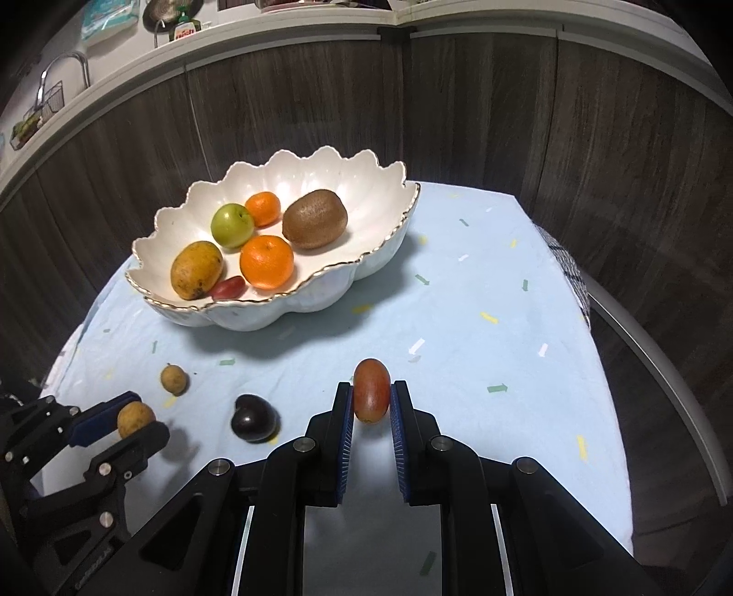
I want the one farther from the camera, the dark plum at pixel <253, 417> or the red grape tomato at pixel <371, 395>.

My answer is the dark plum.

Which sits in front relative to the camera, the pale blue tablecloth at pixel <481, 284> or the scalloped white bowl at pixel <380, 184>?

The pale blue tablecloth sits closer.

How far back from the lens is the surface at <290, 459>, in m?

Approximately 0.070 m.

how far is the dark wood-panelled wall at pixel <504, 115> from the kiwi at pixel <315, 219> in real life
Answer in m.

Somewhere around 0.338 m.

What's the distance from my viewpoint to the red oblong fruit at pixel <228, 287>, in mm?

It's 217 mm away.

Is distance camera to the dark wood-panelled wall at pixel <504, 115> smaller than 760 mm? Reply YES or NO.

YES

